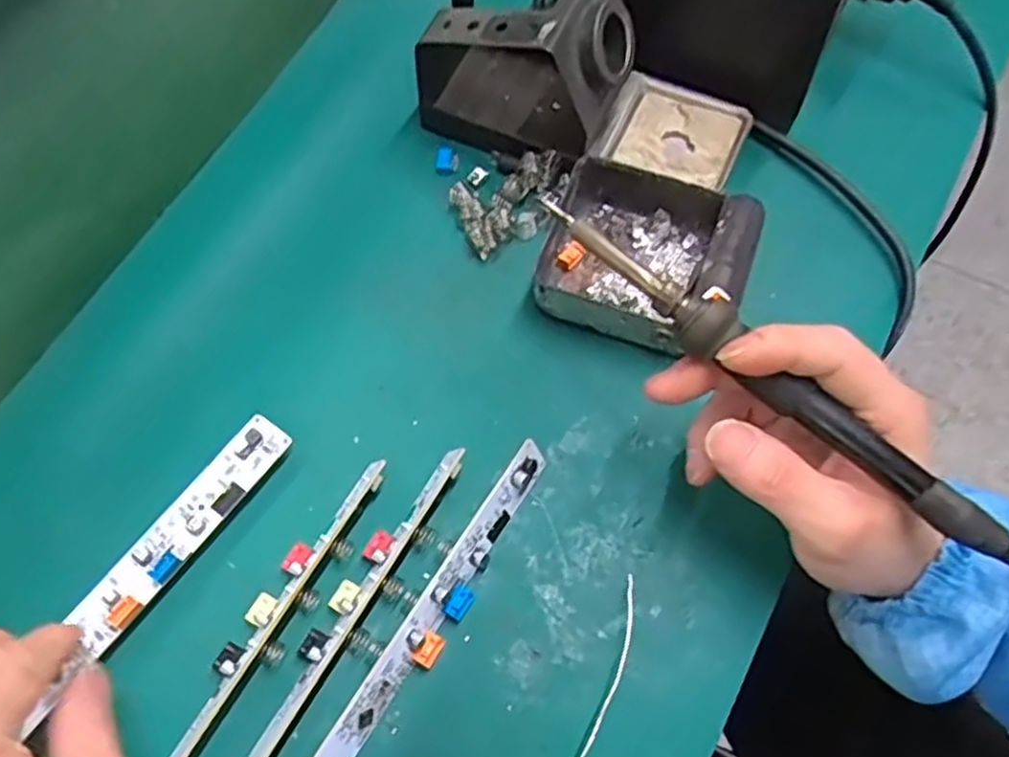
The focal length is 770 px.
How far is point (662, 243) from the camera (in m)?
0.34
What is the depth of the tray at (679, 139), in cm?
40.1
